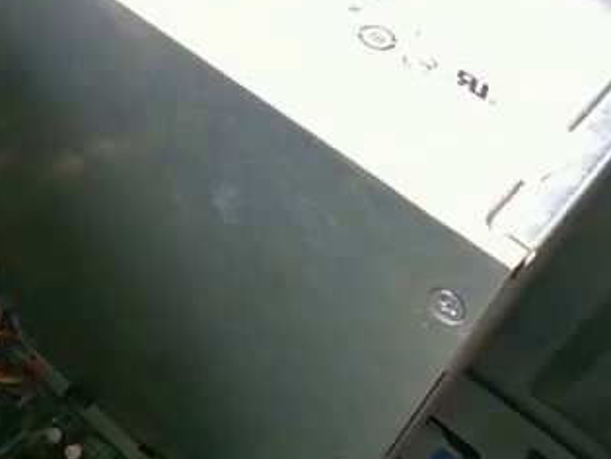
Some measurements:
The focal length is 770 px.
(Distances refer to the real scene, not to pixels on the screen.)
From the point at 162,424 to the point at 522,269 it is 140 millimeters.
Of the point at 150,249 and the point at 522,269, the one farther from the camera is the point at 150,249.
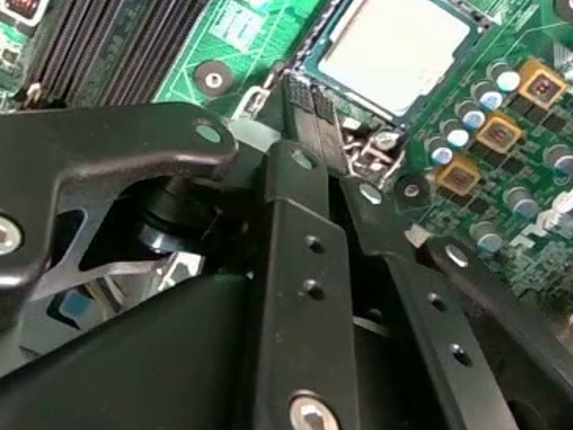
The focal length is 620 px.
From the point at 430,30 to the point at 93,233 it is 113 millimeters.
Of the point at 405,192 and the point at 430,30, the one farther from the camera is the point at 405,192.
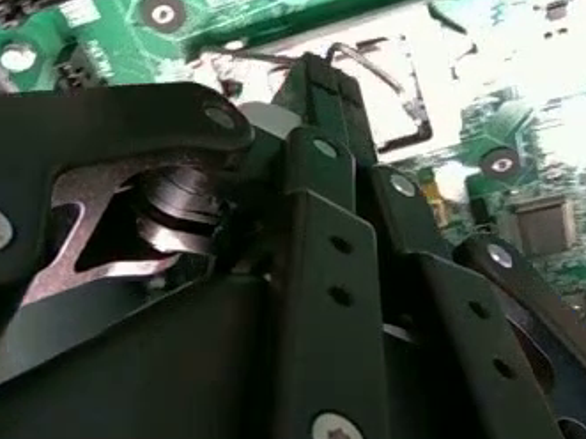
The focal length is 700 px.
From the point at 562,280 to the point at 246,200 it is 157 millimeters.
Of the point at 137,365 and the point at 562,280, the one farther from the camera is the point at 562,280.
